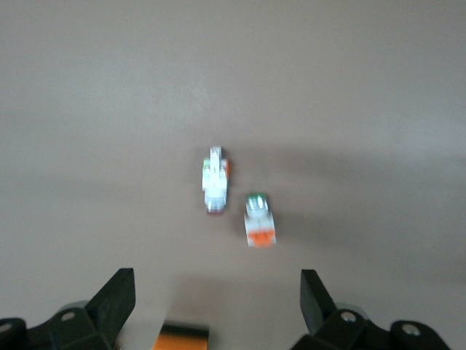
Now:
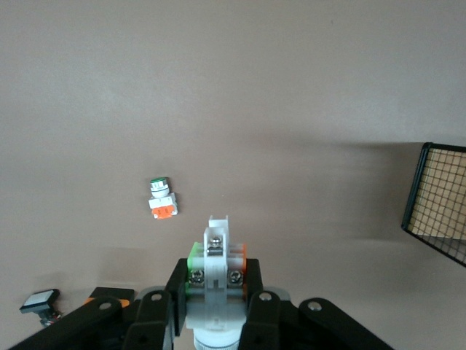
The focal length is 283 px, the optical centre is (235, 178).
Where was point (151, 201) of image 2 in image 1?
[247, 222]
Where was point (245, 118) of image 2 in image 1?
[369, 125]
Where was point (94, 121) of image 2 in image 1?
[184, 121]
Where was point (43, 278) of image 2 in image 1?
hidden
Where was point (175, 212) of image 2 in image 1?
[274, 239]
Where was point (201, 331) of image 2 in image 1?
out of view
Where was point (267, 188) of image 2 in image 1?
[388, 214]
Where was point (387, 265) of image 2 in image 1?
out of view
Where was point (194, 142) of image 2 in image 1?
[302, 152]
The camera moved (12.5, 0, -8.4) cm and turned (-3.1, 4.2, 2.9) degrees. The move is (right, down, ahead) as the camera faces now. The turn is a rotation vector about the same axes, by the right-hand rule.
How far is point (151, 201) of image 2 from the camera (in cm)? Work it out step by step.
Match in image 1: (247, 222)
Lens distortion: small
Without the rotation = (247, 222) rotated by (3.1, -4.2, -2.9) degrees = (228, 206)
Disparity in x = 228 - 151 = 77 px
Pixels from centre = 228 - 235 = -7 px
Depth = (focal length * move right - pixels from centre * move ahead) / disparity = (283 * 12.5 - (-7) * (-8.4)) / 77 = (3537.5 - 58.8) / 77 = 3478.7 / 77 = 45.2 cm
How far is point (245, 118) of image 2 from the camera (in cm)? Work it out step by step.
Match in image 1: (369, 125)
Lens distortion: small
Without the rotation = (369, 125) rotated by (3.1, -4.2, -2.9) degrees = (343, 105)
Disparity in x = 343 - 245 = 98 px
Pixels from centre = 343 - 235 = 108 px
Depth = (focal length * move right - pixels from centre * move ahead) / disparity = (283 * 12.5 - 108 * (-8.4)) / 98 = (3537.5 - (-907.2)) / 98 = 4444.7 / 98 = 45.4 cm
